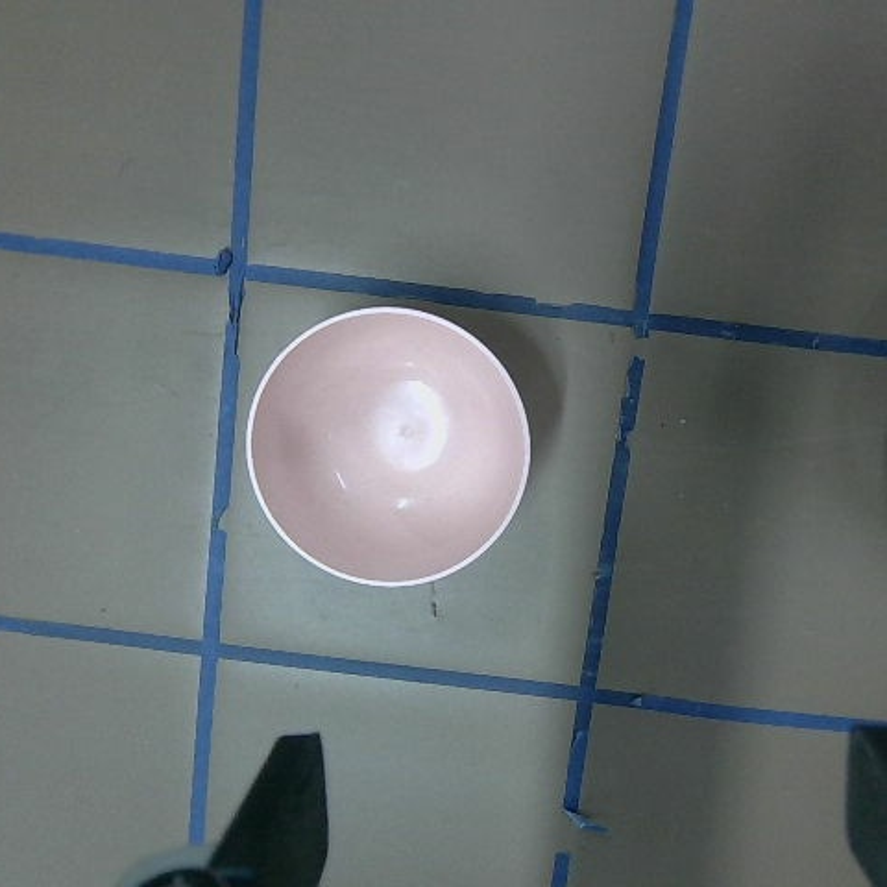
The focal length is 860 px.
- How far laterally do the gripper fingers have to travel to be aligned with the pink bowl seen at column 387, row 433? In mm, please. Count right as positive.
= -89
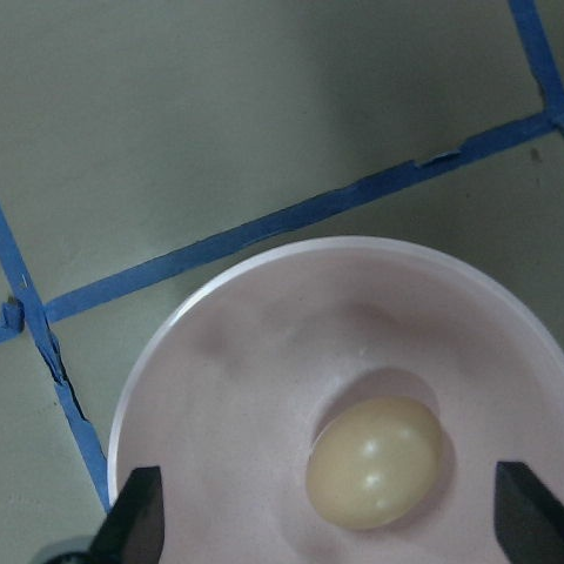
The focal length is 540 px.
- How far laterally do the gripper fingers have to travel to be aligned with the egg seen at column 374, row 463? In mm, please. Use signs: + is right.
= +21
